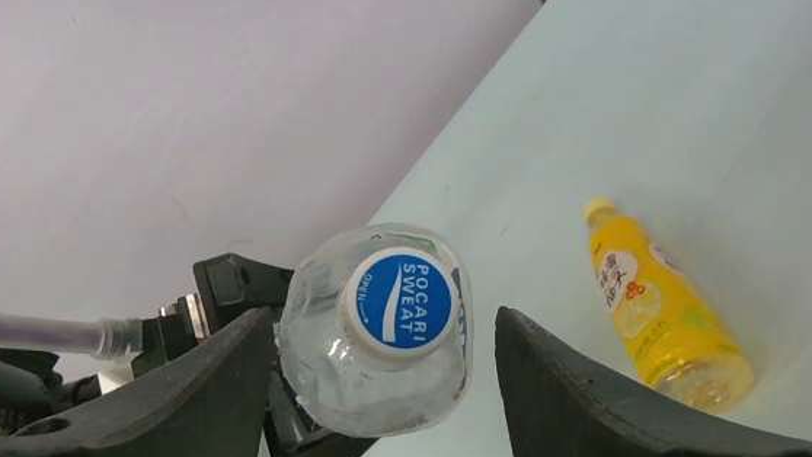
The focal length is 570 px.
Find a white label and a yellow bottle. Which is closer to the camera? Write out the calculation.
White label: pixel (619, 267), depth ≈ 45.8 cm
Yellow bottle: pixel (687, 357), depth ≈ 37.3 cm
Compare the depths: 37.3 < 45.8
Answer: yellow bottle
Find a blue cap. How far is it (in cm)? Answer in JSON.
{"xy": [399, 296], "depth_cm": 15.1}
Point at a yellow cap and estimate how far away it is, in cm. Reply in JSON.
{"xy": [600, 204], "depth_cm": 54.0}
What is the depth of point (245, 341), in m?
0.12
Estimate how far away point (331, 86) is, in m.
0.82
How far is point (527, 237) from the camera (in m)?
0.63
